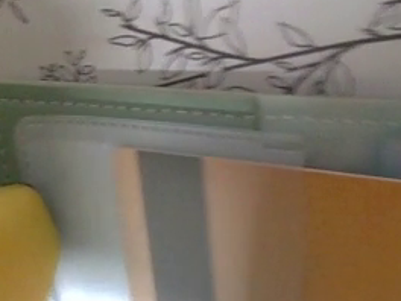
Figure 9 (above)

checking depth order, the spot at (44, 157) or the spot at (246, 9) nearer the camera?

The spot at (246, 9)

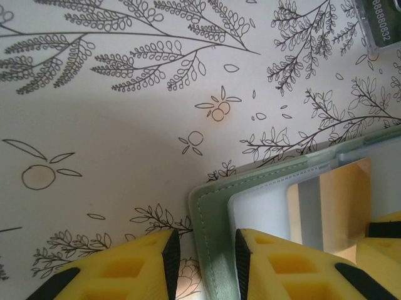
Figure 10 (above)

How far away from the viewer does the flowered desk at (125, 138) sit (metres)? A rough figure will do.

~0.08 m

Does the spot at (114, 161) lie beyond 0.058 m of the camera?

Yes

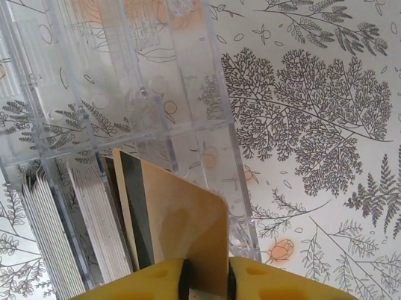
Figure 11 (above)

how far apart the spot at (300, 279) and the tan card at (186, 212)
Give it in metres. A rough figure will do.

~0.03 m

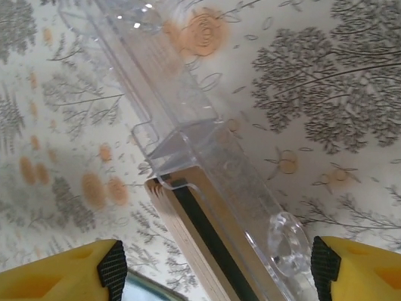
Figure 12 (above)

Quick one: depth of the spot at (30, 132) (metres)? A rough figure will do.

~0.37 m

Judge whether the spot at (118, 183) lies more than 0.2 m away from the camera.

Yes

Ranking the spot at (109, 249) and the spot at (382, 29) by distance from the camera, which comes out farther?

The spot at (382, 29)

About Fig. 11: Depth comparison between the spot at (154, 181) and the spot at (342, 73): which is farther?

The spot at (342, 73)

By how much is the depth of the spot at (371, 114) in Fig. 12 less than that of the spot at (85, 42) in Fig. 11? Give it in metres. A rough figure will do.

0.03 m

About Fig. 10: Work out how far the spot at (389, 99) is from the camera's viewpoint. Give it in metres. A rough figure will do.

~0.14 m

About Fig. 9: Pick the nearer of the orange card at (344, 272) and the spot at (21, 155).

The orange card at (344, 272)

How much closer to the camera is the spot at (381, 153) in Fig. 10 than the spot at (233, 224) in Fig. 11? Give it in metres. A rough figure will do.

0.08 m

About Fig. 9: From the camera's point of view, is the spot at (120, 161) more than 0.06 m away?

Yes

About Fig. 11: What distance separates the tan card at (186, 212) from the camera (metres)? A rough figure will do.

~0.08 m

